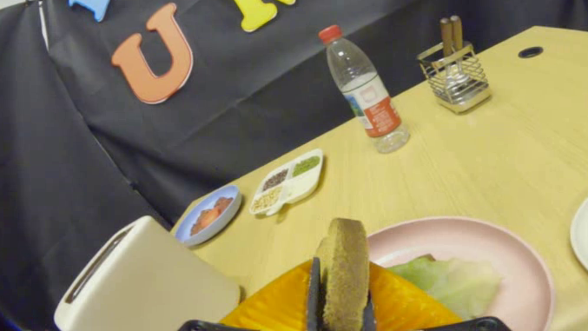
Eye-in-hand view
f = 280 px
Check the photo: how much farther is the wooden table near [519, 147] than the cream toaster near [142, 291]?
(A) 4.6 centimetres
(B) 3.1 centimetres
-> A
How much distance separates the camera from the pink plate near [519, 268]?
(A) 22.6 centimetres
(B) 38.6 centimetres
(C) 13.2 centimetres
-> C
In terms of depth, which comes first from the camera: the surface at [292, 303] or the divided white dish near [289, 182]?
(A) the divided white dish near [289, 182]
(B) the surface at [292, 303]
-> B
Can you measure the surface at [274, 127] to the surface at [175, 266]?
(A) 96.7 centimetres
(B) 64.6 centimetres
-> B
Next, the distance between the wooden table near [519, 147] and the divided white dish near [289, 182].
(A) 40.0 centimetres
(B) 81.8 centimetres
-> A
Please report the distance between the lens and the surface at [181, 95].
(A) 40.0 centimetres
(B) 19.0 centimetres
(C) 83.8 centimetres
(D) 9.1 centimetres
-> C
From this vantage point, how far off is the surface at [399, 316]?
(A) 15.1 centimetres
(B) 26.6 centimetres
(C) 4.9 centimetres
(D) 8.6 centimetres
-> D
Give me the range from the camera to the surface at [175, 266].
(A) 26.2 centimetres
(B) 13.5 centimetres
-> A
